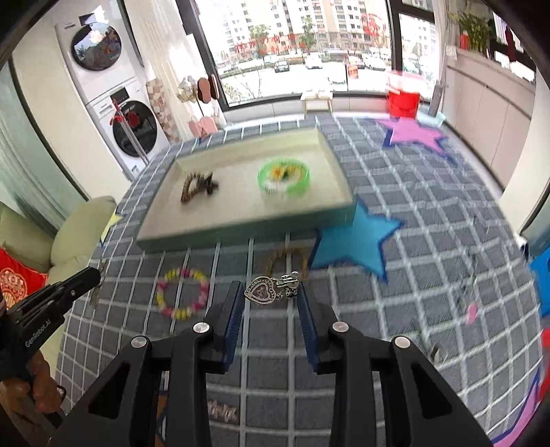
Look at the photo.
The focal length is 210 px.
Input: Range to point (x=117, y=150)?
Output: 113.3 centimeters
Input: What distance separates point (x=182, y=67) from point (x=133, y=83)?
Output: 48.6 centimeters
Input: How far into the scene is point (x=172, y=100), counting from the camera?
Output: 149.2 centimeters
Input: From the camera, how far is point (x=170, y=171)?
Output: 36.3 centimeters
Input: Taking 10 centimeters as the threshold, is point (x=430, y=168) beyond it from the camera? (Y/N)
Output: Y
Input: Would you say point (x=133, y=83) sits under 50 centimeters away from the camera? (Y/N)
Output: N
